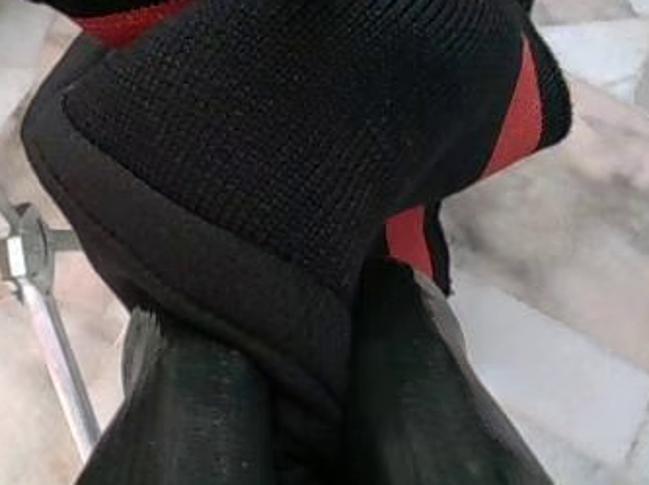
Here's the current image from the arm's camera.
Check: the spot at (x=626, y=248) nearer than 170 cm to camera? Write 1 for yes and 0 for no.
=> 1
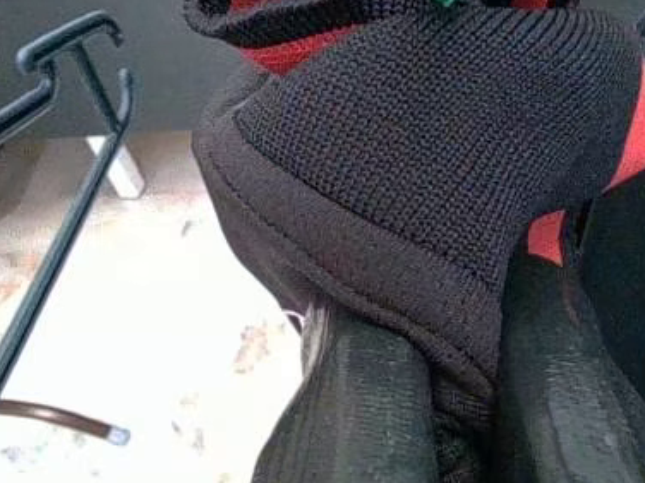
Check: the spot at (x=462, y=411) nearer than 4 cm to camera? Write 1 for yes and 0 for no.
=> 0
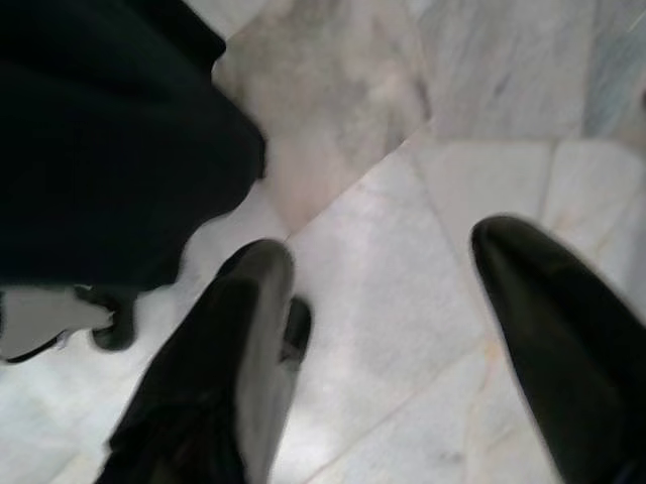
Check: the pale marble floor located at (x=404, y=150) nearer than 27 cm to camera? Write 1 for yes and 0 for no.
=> 0
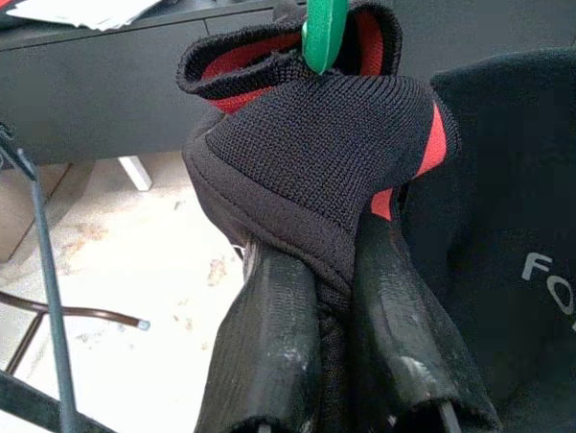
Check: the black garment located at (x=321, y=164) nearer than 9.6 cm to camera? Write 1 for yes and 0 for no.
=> 1
